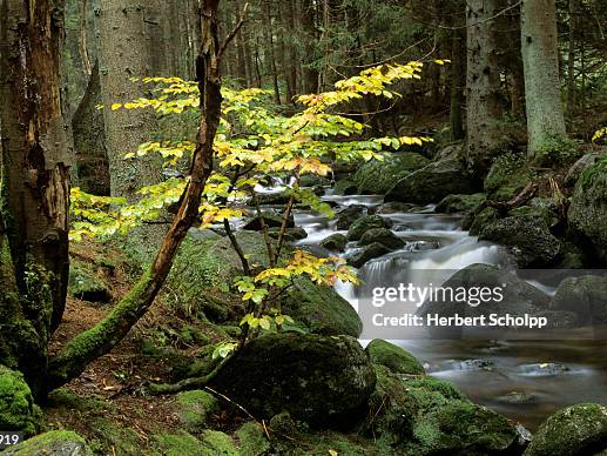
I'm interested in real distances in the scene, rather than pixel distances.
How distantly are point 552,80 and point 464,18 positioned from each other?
5.85 meters

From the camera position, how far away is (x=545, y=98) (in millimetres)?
12083

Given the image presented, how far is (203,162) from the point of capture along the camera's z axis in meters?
2.98

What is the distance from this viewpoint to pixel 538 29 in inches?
477

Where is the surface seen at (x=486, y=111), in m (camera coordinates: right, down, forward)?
(4.29, -2.74, 14.04)

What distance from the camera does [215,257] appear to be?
6.96m

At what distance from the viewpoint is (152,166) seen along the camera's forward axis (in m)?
6.49

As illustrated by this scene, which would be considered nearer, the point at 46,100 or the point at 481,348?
the point at 46,100

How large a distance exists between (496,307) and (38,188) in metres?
7.21

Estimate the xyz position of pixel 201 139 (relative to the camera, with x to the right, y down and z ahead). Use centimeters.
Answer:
(-51, -44, 299)

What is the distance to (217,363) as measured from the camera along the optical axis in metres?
4.37

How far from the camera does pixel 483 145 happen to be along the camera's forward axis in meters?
14.2

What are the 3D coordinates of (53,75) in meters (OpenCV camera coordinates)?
(-1.28, -0.78, 3.04)

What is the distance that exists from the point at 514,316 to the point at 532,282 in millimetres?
1060

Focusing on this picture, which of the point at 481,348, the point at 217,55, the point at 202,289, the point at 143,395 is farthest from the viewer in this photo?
the point at 481,348

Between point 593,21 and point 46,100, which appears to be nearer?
point 46,100

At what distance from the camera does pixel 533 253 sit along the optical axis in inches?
381

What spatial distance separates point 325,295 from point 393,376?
6.92 ft

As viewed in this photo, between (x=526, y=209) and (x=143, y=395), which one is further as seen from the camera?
(x=526, y=209)

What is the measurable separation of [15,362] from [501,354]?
654 cm

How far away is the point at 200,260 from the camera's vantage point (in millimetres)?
5979

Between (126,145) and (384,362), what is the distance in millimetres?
3558

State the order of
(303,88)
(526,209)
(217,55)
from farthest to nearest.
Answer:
(303,88)
(526,209)
(217,55)
